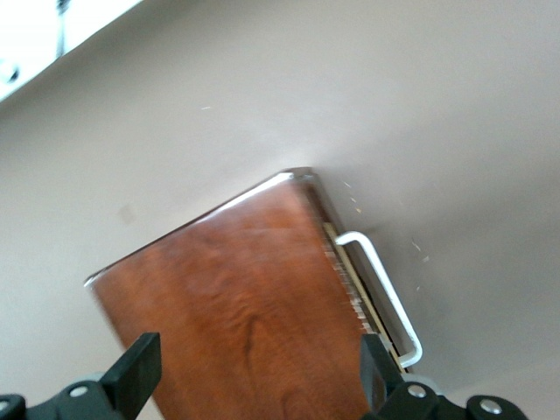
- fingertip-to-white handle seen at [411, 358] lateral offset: 15.3 cm right
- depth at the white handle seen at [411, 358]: 37.5 cm
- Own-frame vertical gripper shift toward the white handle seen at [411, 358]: Down
